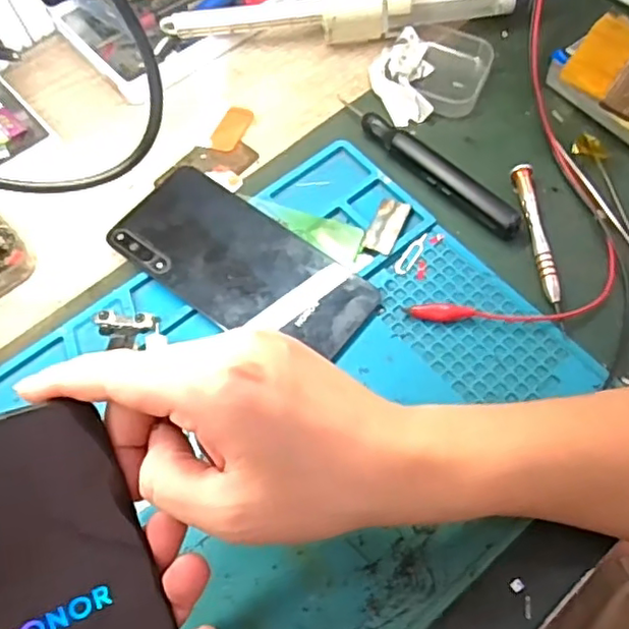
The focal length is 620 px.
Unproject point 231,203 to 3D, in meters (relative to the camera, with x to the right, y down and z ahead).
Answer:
(-0.049, -0.066, 0.394)

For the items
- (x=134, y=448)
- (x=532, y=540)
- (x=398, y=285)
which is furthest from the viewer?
(x=398, y=285)

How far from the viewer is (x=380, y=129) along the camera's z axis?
40.0 cm

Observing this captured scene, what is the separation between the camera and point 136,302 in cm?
37.2

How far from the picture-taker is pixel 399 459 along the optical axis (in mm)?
230

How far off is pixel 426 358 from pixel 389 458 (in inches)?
4.76

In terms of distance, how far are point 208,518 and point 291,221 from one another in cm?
21.3

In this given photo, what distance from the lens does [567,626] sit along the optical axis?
0.514 meters

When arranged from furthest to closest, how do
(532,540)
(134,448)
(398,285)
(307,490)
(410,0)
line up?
(410,0)
(398,285)
(532,540)
(134,448)
(307,490)

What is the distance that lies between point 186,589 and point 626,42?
0.409 metres

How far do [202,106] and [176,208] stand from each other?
3.72 inches

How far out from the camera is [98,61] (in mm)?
463

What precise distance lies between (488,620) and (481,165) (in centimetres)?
27.4

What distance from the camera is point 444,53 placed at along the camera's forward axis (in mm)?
453

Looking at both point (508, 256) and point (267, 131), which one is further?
point (267, 131)

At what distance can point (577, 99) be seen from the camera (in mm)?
418

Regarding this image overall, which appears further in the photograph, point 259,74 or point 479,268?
point 259,74

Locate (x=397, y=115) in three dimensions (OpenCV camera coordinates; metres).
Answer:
(0.057, -0.132, 0.431)

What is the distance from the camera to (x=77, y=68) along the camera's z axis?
0.472 metres

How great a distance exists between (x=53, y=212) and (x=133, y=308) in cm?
9.5

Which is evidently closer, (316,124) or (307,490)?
(307,490)

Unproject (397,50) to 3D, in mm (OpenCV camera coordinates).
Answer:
(58, -177, 437)

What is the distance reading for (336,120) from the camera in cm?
43.3
